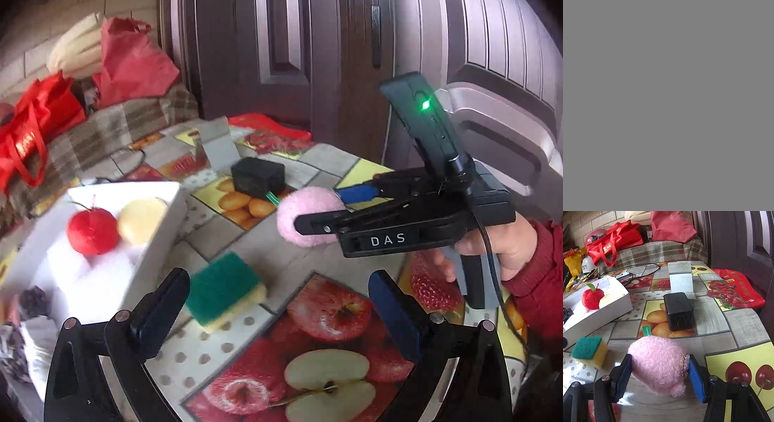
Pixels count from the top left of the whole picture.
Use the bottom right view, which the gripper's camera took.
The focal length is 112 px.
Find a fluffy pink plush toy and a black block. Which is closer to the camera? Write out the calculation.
Fluffy pink plush toy: pixel (659, 364), depth: about 10.2 cm
Black block: pixel (678, 311), depth: about 16.2 cm
Compare the depths: 10.2 < 16.2
Answer: fluffy pink plush toy
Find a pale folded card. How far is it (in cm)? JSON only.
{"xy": [681, 278], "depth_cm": 25.0}
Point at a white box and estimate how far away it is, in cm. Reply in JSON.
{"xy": [617, 306], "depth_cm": 21.3}
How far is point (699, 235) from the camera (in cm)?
51.4
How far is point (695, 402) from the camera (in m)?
0.099
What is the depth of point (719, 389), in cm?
6.0
